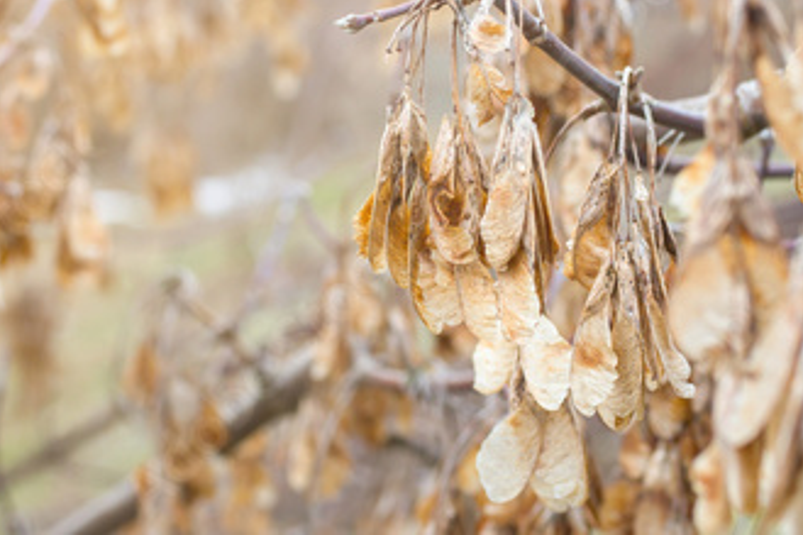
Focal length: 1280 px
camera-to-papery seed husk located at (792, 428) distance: 210 mm
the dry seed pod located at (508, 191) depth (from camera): 277 mm
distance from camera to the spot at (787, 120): 220 mm
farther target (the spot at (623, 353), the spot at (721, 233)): the spot at (623, 353)
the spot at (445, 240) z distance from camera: 281 mm
